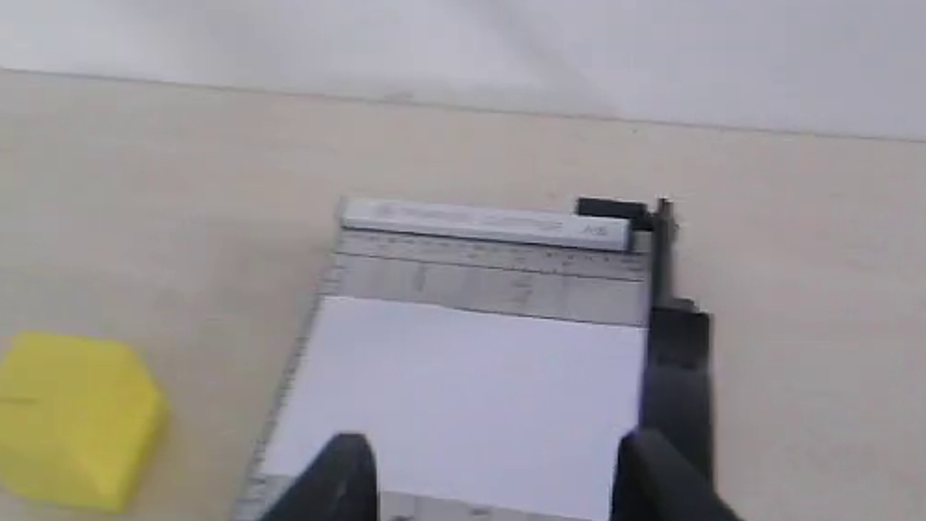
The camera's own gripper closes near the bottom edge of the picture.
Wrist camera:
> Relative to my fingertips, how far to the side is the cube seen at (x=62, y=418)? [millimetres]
198 millimetres to the left
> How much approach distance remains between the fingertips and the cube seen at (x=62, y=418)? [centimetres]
27.3 centimetres
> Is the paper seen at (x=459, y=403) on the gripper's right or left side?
Left
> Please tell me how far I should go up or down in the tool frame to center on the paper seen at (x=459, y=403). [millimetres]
148 millimetres down
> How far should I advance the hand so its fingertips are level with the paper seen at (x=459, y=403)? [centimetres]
28.3 centimetres
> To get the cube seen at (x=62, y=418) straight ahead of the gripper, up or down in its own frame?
Down
